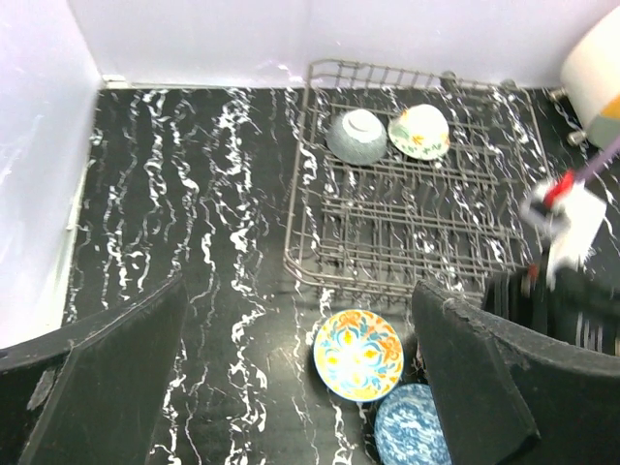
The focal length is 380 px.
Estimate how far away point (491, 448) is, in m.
0.089
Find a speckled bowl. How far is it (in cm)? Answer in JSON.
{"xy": [408, 428], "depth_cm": 51.0}
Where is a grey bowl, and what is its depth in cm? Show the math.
Location: (362, 152)
Opposite edges: (325, 138), (387, 138)
Size in pixels = 387 - 325 = 62 px
Physical size ≈ 11.3 cm
Distance from the camera = focal length · physical size / size in pixels = 380 · 11.3 / 62 = 69.3 cm
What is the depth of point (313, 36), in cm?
71.6
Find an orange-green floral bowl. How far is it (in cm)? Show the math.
Location: (358, 348)
Opposite edges: (358, 310), (358, 401)
Size in pixels = 401 - 310 = 91 px
Physical size ≈ 11.9 cm
Distance from the camera = focal length · physical size / size in pixels = 380 · 11.9 / 91 = 49.7 cm
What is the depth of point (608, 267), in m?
0.671
